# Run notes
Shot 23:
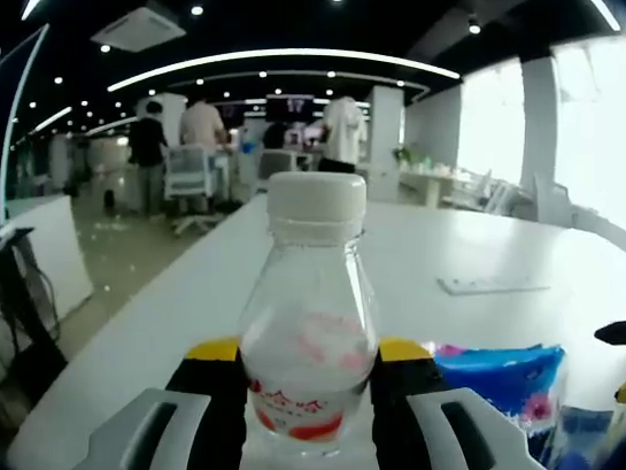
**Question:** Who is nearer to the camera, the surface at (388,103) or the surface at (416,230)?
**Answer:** the surface at (416,230)

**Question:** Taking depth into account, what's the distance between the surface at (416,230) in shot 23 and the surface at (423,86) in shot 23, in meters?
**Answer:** 5.51 meters

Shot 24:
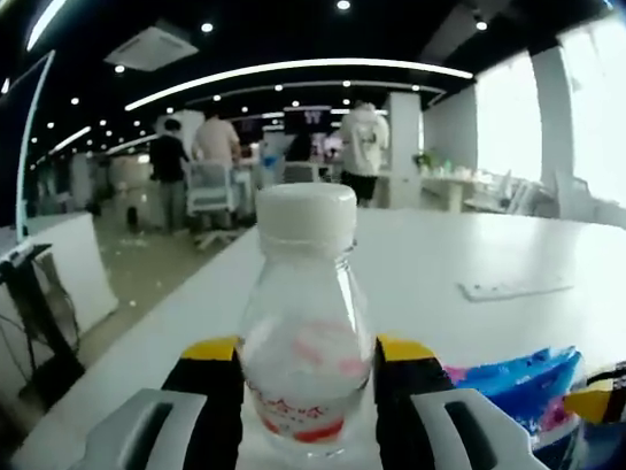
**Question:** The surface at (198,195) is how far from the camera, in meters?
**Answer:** 2.26 meters

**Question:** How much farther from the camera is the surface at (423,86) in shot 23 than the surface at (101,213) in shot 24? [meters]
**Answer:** 1.00 meters

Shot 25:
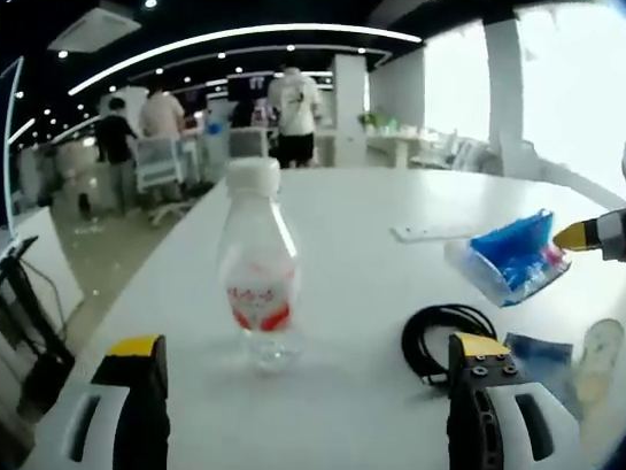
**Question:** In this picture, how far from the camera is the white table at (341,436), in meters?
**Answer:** 0.14 meters

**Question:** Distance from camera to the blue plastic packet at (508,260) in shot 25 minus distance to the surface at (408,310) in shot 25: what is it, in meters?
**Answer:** -0.09 meters

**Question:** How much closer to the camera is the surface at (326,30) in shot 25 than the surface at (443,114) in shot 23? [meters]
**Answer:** 0.67 meters

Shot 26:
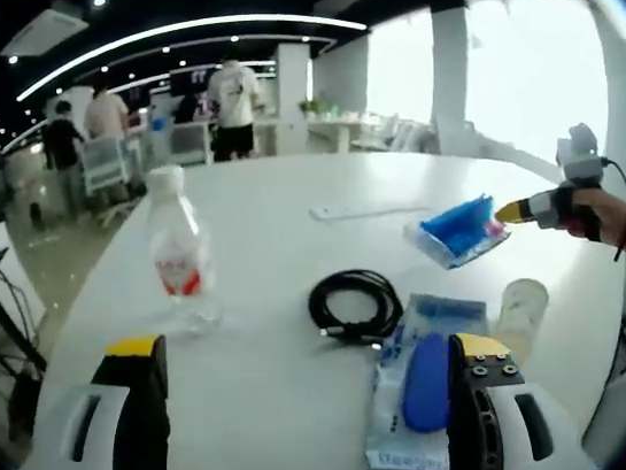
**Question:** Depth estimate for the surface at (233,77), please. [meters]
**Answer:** 2.01 meters

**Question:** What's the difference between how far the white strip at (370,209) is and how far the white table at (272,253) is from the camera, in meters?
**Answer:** 0.15 meters

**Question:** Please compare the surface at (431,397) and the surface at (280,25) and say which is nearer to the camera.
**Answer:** the surface at (431,397)

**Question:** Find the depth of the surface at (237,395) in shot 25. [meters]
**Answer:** 0.17 meters

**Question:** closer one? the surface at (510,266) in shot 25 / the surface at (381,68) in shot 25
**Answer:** the surface at (510,266) in shot 25

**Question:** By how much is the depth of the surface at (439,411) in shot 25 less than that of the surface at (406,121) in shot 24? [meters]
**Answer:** 4.71 meters

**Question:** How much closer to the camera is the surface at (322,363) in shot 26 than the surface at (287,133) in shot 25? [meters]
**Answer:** 2.17 meters

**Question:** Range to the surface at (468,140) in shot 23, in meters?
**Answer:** 3.38 meters

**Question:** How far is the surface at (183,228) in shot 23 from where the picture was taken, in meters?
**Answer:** 2.51 meters

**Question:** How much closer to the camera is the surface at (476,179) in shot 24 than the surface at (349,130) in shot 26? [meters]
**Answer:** 0.77 meters

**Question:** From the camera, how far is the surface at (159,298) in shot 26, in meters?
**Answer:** 0.27 meters

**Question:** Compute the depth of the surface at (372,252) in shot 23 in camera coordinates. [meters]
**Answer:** 0.46 meters

